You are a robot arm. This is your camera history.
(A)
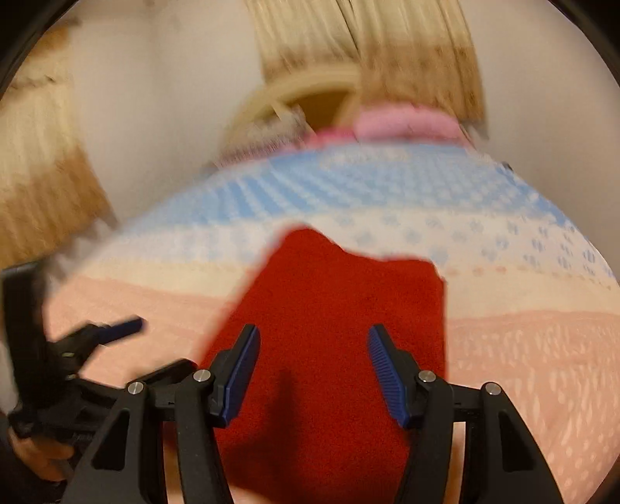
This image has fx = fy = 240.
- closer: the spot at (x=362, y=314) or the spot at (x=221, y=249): the spot at (x=362, y=314)
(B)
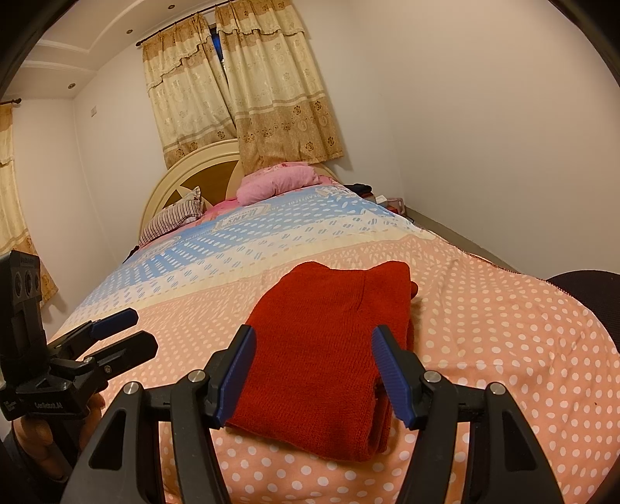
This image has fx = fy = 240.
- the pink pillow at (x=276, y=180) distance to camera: 1400 millimeters
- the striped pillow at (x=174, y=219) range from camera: 1574 millimeters
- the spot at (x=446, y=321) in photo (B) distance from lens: 258 millimeters
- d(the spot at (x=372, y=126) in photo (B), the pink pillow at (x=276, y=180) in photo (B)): 1014 millimeters
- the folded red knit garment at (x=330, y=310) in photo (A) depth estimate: 203 millimeters
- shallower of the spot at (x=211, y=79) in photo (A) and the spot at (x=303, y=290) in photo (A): the spot at (x=303, y=290) in photo (A)
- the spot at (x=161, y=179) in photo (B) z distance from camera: 1658 millimeters
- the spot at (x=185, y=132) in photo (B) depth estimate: 1540 millimeters
